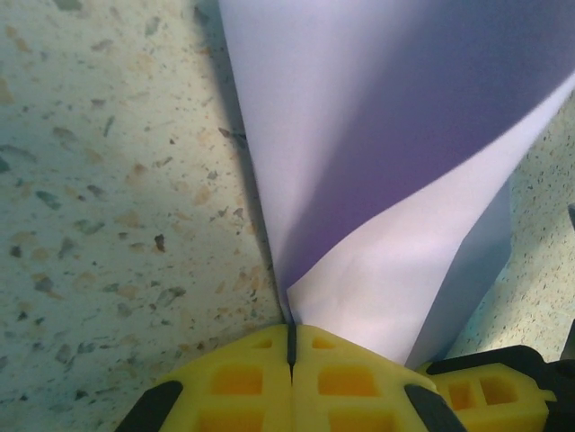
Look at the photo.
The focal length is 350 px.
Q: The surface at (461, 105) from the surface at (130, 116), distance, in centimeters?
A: 9.8 cm.
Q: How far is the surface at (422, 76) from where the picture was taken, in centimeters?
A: 9.9 cm.
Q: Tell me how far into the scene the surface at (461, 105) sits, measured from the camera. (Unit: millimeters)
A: 111 mm.
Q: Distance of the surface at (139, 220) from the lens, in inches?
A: 2.6 in.
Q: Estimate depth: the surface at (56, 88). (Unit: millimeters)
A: 54 mm.
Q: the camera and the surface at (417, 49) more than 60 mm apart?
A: Yes.
